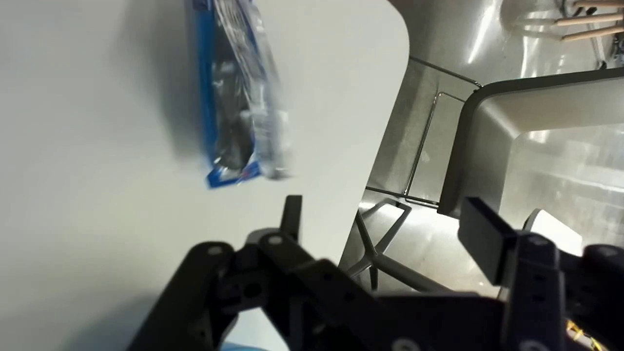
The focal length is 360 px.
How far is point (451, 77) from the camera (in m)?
1.853
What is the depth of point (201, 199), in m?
0.268
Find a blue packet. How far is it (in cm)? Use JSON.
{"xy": [234, 97], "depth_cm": 24.0}
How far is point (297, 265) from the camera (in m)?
0.100
